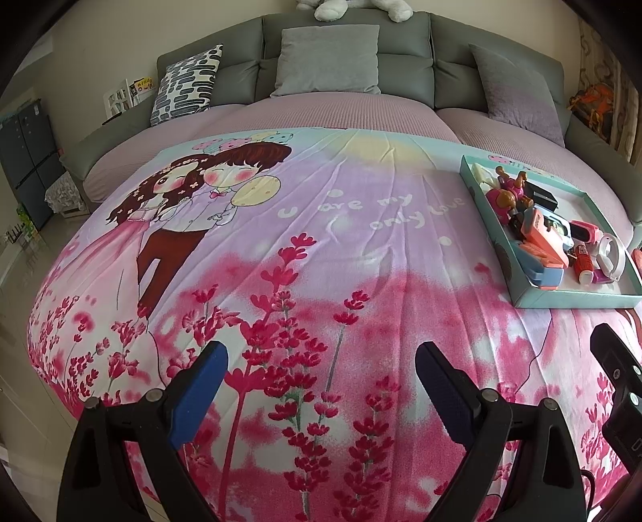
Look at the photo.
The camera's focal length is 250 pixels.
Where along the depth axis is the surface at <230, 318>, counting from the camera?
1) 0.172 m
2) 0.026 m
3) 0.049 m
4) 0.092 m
1) 0.172 m
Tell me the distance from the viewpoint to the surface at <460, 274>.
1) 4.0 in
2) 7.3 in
2) 7.3 in
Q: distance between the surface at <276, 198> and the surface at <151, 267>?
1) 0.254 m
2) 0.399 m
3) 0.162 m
3) 0.162 m
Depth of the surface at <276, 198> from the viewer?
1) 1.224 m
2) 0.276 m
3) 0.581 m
2) 0.276 m
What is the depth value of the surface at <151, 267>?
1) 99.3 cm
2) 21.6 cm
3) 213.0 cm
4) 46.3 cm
2) 21.6 cm
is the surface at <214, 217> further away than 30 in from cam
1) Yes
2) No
2) No
